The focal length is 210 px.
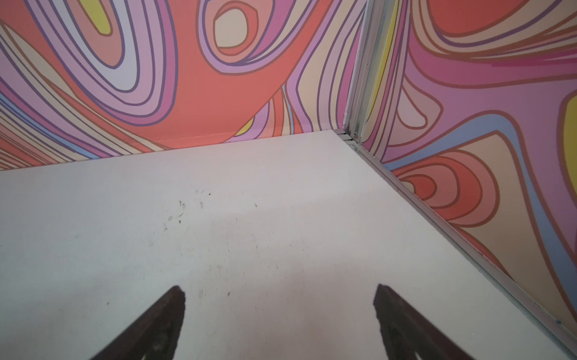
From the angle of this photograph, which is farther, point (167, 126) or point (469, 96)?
point (167, 126)

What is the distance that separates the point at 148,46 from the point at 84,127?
0.626ft

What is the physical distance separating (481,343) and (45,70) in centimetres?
63.3

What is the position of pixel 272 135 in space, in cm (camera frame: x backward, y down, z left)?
(-47.3, -9.7, 3.8)

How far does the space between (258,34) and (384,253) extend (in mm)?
381

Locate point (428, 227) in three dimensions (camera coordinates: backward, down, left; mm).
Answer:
(-267, 56, -175)

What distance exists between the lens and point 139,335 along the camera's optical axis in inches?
2.52

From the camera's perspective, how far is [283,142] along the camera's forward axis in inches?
16.72

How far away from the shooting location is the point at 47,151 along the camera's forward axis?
365 mm

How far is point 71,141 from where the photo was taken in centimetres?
36.9

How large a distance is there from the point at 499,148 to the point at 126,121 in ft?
1.860

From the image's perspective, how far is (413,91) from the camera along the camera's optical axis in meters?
0.339

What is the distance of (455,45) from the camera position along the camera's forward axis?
27.2 centimetres

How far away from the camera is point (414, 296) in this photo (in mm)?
197

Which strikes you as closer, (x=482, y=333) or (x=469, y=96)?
(x=482, y=333)

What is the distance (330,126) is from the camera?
50.2 centimetres

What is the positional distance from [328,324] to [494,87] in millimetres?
291

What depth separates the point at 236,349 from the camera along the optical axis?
15.7cm

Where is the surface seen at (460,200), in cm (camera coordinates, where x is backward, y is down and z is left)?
(-28.8, 2.5, -23.0)

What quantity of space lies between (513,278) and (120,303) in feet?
1.318

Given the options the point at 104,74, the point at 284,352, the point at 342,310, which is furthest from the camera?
the point at 104,74

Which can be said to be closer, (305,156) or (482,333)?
(482,333)

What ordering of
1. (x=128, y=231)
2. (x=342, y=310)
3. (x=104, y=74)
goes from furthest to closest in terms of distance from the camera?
(x=104, y=74) > (x=128, y=231) > (x=342, y=310)
